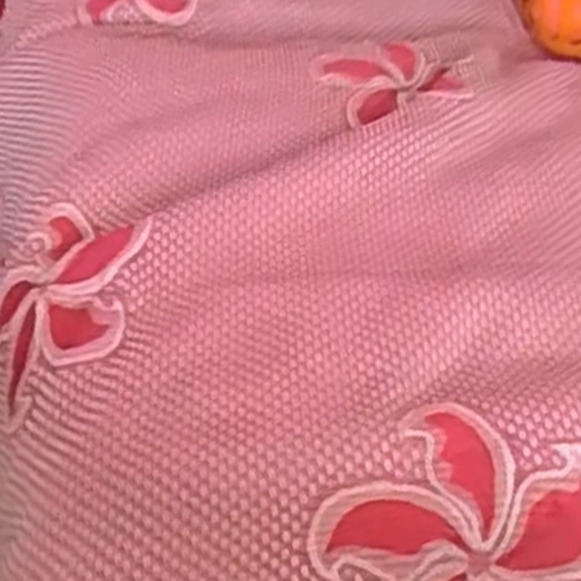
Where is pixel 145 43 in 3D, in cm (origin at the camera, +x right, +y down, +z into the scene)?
(-11.4, -19.3, 86.8)

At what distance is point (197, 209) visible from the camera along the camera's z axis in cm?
62.8

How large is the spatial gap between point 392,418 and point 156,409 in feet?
0.364

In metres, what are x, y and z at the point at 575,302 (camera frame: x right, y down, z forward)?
(0.149, 0.006, 0.570)

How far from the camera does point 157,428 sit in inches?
19.75

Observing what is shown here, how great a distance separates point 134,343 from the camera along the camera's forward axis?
0.551 metres

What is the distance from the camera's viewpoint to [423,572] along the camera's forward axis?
0.429m

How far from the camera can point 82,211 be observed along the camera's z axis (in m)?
0.674

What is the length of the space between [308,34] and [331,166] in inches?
8.56

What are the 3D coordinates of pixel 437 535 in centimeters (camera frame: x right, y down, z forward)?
(6.0, 10.0, 44.2)

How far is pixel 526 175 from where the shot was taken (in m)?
0.671

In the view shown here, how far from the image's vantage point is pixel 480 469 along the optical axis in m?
0.462

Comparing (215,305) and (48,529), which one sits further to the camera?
(215,305)

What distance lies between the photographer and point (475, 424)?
479 millimetres

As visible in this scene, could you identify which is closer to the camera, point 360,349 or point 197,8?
point 360,349

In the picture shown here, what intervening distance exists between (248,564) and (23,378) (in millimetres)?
196

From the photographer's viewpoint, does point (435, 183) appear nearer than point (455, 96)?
Yes

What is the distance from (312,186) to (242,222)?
6.0cm

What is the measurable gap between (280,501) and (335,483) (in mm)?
26

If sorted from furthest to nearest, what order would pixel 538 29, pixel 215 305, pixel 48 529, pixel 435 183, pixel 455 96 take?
pixel 538 29 > pixel 455 96 > pixel 435 183 > pixel 215 305 > pixel 48 529

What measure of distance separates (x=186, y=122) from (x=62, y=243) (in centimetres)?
13.3

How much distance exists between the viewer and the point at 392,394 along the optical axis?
507 mm

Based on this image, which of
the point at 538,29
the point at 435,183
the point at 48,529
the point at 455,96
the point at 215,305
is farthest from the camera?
the point at 538,29
